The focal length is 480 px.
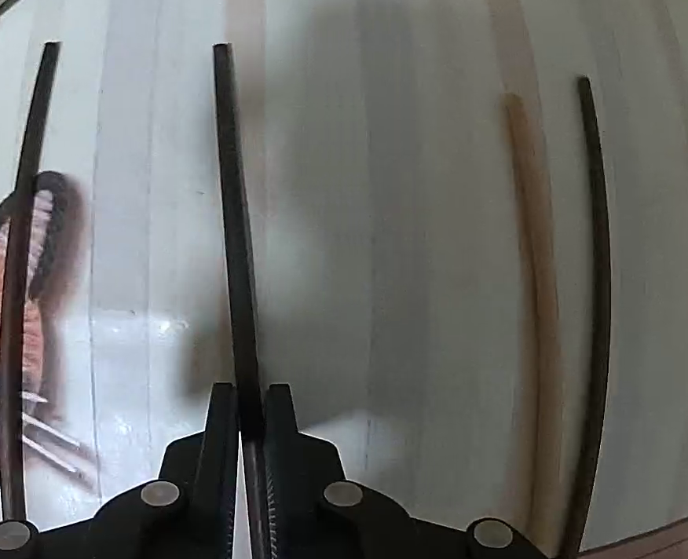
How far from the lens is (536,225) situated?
14.7cm

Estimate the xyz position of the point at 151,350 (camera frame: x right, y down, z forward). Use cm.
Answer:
(-5.7, 2.2, 13.6)

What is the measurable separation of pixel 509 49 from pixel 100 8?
141 mm

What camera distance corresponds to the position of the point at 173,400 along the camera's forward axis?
136mm

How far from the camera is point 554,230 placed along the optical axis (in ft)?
0.49

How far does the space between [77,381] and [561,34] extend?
0.679ft

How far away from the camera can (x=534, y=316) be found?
0.487 feet

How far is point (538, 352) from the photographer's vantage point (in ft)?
0.49

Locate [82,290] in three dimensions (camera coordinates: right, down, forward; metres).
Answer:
(-0.080, 0.004, 0.134)

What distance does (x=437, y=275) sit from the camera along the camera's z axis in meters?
0.14

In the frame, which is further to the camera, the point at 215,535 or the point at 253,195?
the point at 253,195

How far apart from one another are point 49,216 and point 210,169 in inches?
2.19

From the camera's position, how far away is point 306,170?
0.456ft

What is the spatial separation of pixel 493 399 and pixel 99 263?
0.13 meters

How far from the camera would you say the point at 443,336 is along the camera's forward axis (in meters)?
0.14

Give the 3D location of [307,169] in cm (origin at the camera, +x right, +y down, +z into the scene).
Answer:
(-1.0, -3.2, 13.9)

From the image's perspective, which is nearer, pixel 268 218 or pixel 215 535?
pixel 215 535

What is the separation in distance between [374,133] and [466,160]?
0.03 m

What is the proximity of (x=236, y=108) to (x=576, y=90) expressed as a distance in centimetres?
11.9

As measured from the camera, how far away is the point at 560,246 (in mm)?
148
